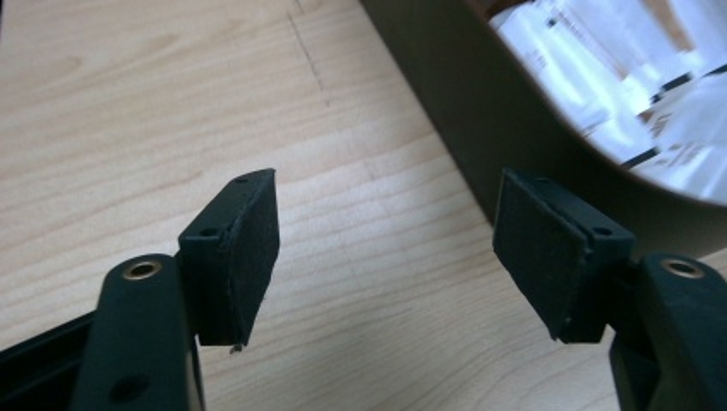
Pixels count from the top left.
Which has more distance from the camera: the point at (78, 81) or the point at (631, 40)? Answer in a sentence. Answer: The point at (78, 81) sits farther back.
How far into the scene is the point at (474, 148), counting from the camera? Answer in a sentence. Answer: The point at (474, 148) sits about 14.5 cm away.
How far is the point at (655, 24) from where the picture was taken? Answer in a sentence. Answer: The depth is 14.0 cm.
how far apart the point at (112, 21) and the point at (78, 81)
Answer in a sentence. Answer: They're about 4.6 cm apart.
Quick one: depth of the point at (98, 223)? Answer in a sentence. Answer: I'd estimate 15.1 cm.
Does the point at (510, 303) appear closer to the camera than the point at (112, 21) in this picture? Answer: yes
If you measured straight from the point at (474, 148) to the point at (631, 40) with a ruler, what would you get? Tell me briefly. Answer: Looks like 7.1 cm.
